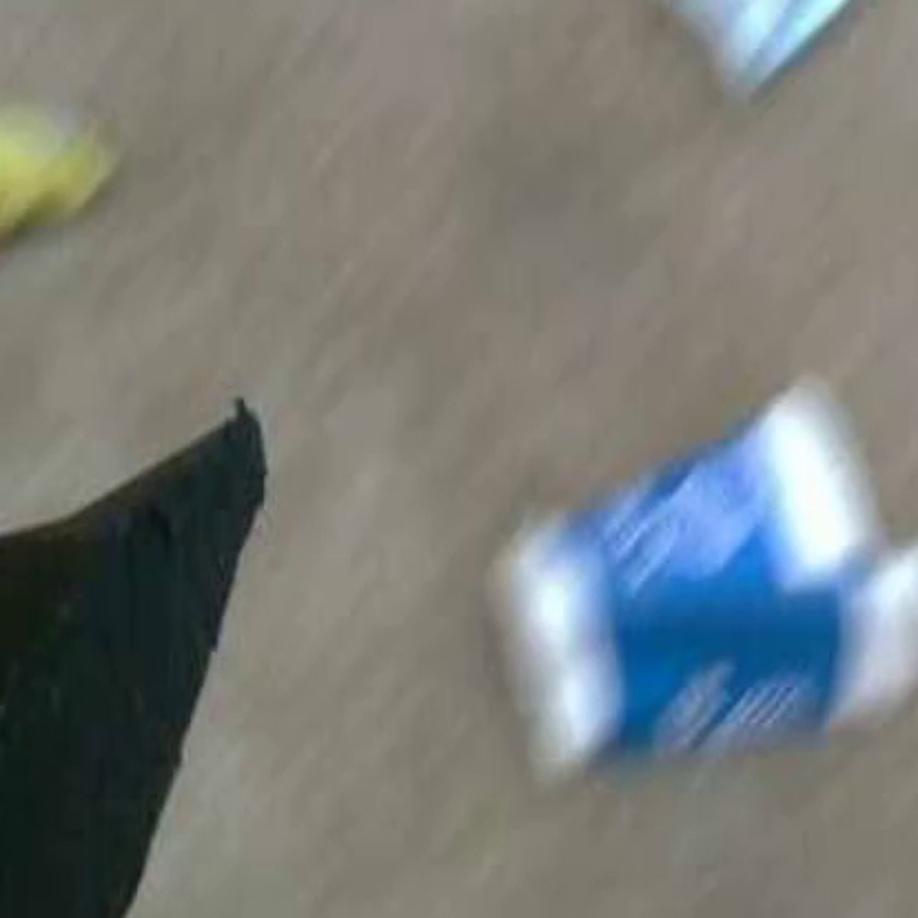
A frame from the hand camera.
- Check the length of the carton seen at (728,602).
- Approx. 12.9 centimetres
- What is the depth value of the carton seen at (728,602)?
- Approx. 31.9 centimetres
